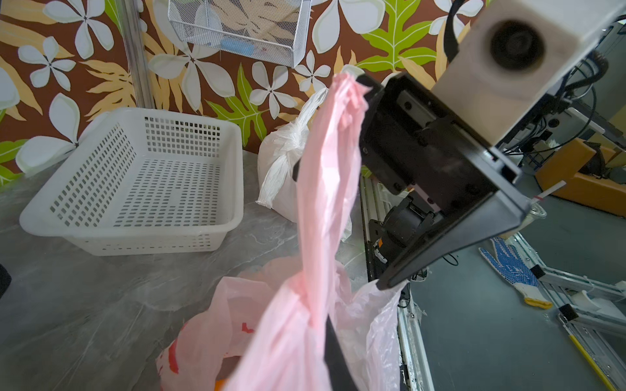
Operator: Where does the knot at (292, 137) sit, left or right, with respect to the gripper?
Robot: Left, no doubt.
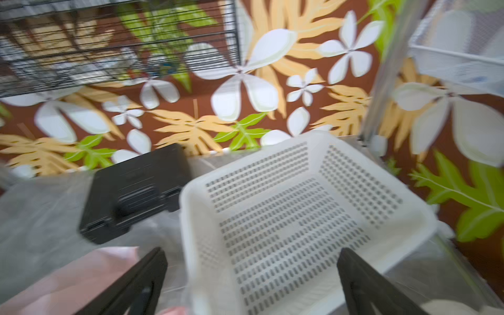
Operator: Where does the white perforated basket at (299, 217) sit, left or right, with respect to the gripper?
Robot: Right, no doubt.
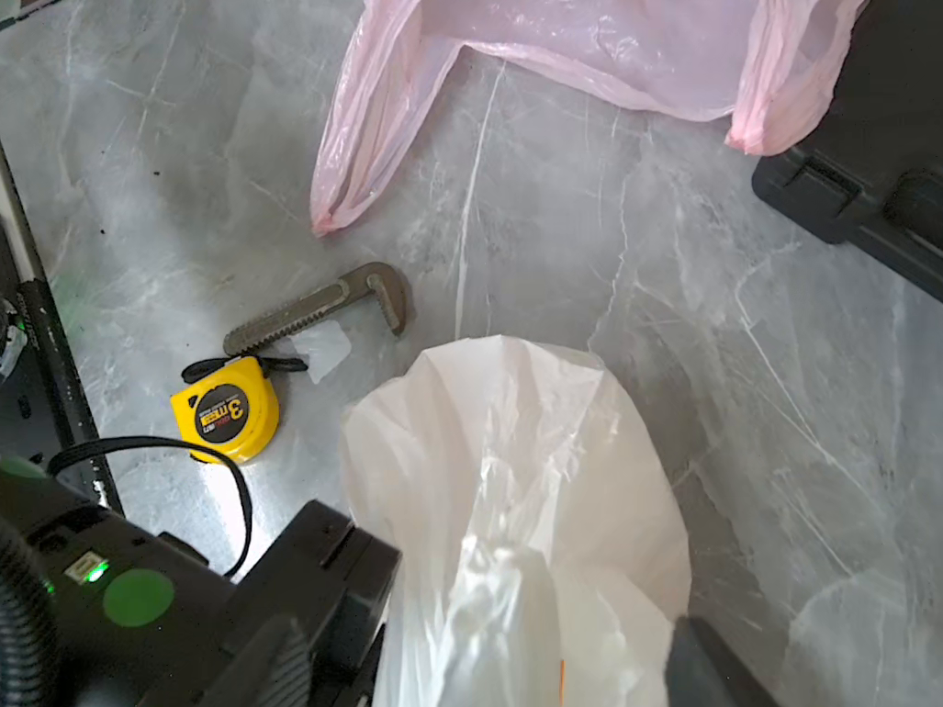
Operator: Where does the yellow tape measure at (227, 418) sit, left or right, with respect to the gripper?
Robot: Left, no doubt.
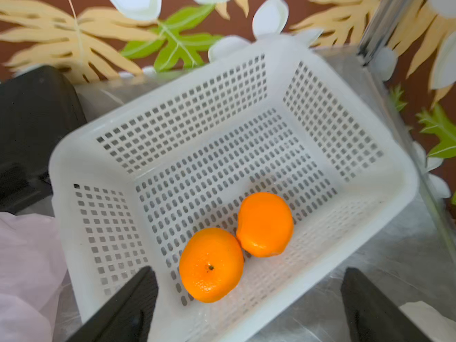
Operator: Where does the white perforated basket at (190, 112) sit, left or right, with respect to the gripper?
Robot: Left, no doubt.
